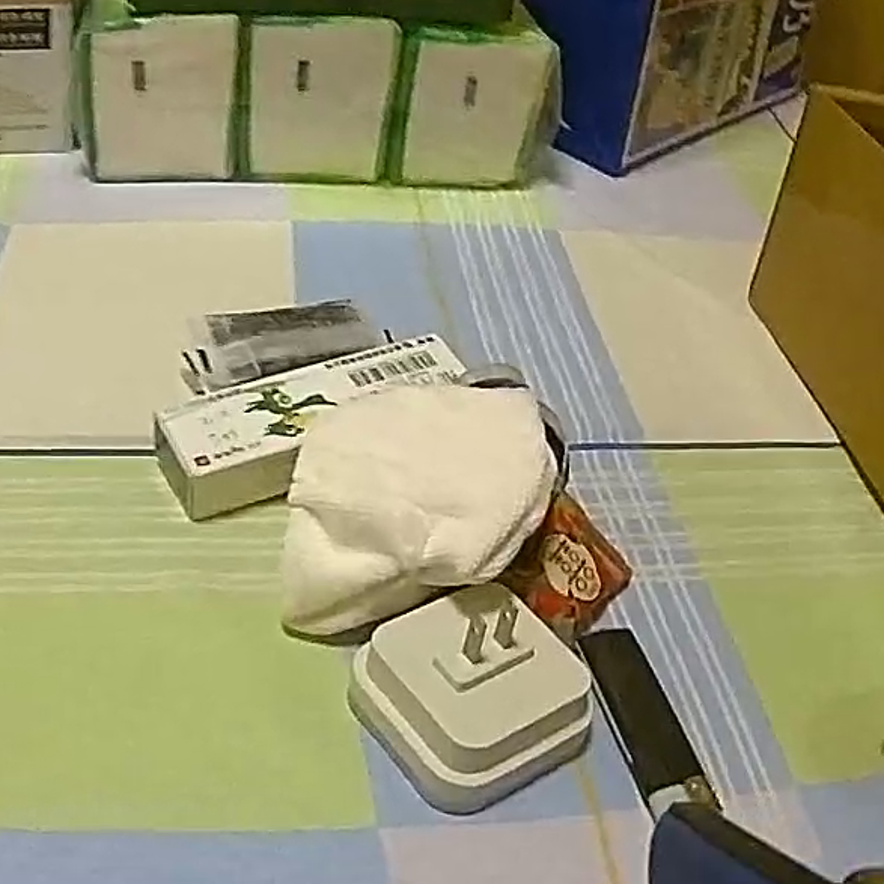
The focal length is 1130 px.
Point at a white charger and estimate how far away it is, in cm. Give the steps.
Position in the image: (470, 695)
Edges: (406, 613), (539, 774)
Apparent size = sqrt((539 - 406)^2 + (774 - 613)^2) = 209 px
Physical size: about 6.6 cm
Depth = focal length * physical size / apparent size = 1130 * 6.6 / 209 = 35.7 cm
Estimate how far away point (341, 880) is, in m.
0.32
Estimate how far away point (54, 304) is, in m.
0.51
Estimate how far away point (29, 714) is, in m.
0.36
